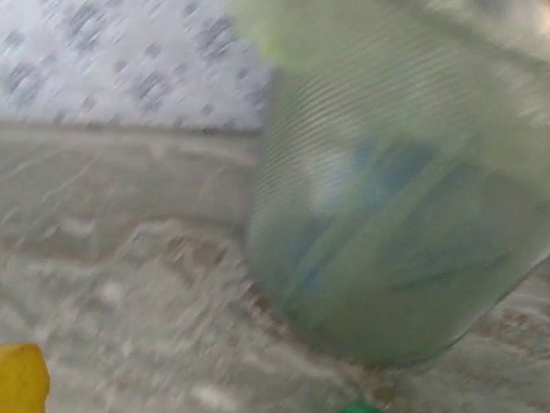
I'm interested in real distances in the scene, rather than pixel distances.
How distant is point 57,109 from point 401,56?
1.326ft

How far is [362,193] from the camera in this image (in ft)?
0.897

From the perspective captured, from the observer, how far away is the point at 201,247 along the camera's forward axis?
44.1cm

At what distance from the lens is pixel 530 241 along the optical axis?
10.88 inches

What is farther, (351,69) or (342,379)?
(342,379)

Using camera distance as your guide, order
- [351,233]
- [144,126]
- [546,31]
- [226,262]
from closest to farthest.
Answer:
[546,31]
[351,233]
[226,262]
[144,126]

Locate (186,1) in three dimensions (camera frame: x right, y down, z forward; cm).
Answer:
(-7.7, -17.8, 44.7)

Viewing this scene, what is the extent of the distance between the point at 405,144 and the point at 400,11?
6.5 centimetres

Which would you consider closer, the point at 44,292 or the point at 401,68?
the point at 401,68

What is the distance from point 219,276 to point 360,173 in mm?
196

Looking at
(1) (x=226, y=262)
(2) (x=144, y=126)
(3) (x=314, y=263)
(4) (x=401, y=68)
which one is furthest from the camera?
(2) (x=144, y=126)

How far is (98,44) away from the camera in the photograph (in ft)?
1.523

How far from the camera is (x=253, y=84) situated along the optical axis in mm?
527

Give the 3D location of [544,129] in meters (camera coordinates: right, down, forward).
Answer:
(0.102, -0.029, 0.191)

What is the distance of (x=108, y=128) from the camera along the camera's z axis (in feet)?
1.688

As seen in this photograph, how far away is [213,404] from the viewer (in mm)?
357

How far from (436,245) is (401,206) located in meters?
0.034

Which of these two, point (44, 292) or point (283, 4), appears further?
point (44, 292)

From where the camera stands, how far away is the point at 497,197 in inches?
9.43

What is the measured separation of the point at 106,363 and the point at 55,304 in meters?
0.060

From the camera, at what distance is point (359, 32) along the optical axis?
210mm

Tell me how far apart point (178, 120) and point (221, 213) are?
0.130m

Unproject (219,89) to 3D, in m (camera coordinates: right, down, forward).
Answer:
(-0.055, -0.118, 0.525)
